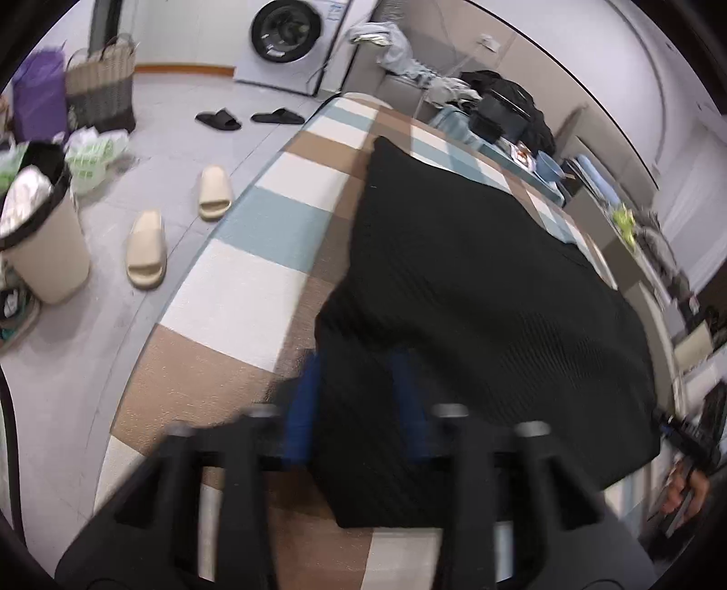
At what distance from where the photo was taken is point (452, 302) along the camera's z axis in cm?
20.4

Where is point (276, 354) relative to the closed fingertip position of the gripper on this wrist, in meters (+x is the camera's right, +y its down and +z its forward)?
(-0.043, 0.003, 0.028)

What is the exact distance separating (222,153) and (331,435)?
1.360 meters

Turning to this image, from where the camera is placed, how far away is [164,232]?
79.9 cm

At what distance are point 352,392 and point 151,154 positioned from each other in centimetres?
144.5

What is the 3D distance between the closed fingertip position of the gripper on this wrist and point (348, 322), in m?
0.046

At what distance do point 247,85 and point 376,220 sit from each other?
2309mm

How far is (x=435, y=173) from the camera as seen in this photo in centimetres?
32.1

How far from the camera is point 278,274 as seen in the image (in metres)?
0.192

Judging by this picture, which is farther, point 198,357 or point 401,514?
point 198,357

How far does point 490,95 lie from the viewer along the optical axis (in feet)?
3.761

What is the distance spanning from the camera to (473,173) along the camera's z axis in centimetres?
44.7

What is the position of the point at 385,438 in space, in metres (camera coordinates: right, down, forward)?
(0.018, 0.079, 0.135)

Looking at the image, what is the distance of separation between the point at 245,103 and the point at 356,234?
189.7 centimetres

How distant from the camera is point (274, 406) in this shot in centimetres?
8.4

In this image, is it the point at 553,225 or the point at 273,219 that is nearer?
the point at 273,219

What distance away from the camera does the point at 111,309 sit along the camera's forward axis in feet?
1.964

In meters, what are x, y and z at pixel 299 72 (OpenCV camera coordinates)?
(-0.397, -1.664, 1.676)

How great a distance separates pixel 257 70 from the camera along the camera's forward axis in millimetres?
1653

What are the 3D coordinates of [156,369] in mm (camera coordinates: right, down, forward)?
(-109, 44, 127)

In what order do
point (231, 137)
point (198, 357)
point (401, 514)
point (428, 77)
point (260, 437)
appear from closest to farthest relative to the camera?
point (260, 437) → point (401, 514) → point (198, 357) → point (231, 137) → point (428, 77)

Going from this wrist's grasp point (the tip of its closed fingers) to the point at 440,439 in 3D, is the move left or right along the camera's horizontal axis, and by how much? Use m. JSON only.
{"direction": "right", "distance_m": 0.025}

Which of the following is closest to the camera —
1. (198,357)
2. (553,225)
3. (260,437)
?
(260,437)

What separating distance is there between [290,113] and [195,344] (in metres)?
1.776

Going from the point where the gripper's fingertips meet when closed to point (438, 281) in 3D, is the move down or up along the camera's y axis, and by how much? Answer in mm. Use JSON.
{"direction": "up", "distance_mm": 41}

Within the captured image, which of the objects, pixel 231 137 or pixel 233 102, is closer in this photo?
pixel 231 137

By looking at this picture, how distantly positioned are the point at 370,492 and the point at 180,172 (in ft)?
4.213
